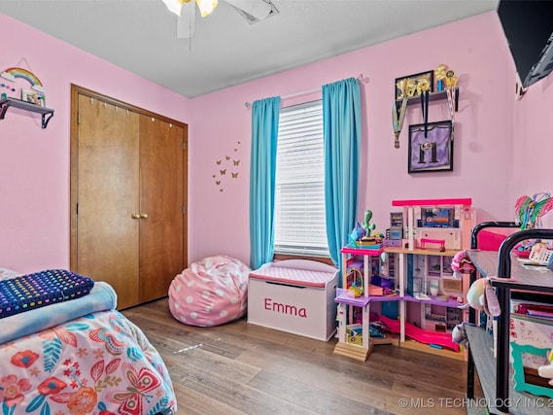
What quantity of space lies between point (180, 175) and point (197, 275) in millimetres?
1374

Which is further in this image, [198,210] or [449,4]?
[198,210]

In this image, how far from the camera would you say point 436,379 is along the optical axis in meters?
1.75

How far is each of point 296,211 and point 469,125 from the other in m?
1.60

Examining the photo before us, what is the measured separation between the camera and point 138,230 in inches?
118

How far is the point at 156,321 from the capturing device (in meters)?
2.61

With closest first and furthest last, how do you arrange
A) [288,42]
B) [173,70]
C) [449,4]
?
[449,4]
[288,42]
[173,70]

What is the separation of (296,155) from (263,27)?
1.16 metres

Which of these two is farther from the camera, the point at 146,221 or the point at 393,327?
the point at 146,221

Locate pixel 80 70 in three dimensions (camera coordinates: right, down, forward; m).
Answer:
(-1.80, -1.25, 2.53)

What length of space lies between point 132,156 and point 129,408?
255cm

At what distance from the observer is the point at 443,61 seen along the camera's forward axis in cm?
229

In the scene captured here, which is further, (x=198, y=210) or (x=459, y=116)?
(x=198, y=210)

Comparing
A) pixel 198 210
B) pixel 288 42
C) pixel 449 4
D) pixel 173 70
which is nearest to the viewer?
pixel 449 4

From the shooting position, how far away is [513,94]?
6.83 feet

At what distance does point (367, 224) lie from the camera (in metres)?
2.23

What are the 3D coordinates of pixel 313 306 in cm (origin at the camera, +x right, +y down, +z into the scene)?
(29, 80, 231)

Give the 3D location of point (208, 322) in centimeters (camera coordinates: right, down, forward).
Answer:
(-60, 100, 247)

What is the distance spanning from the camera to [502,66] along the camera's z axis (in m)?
2.12

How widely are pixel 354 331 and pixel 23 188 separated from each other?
277 cm

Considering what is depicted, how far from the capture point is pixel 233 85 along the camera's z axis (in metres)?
3.29

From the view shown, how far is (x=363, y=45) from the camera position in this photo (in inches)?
99.8

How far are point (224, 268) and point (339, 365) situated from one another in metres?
1.41
